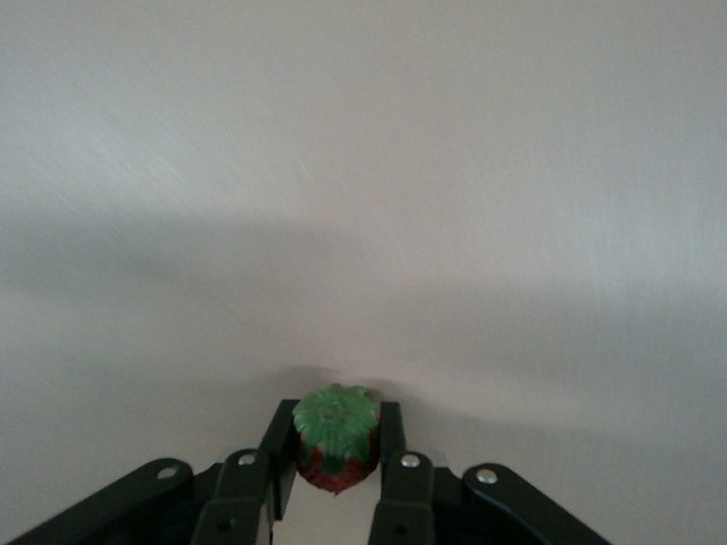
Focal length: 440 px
The strawberry near [334, 449] measures 2.4 cm across.
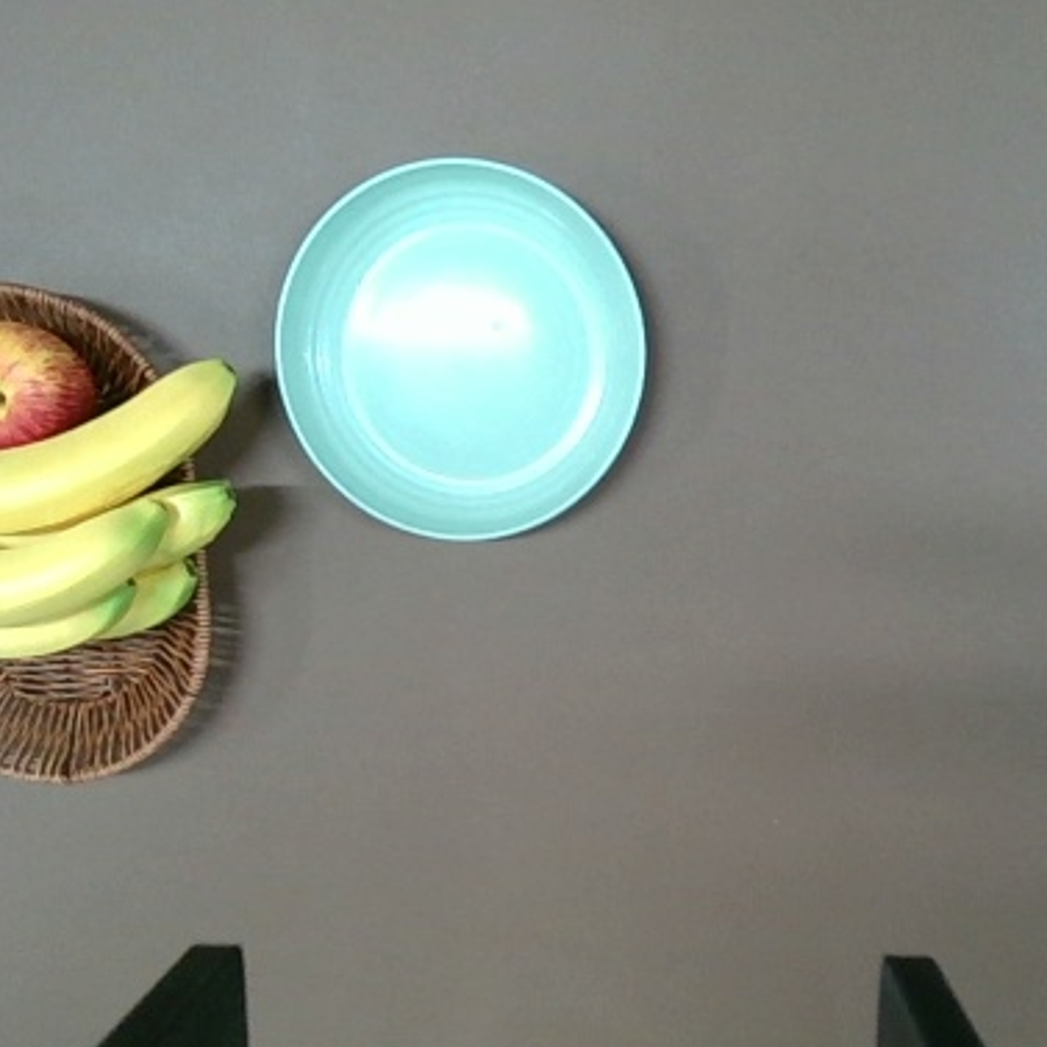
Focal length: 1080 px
The plate near [462, 351] measures 19.7 cm across.
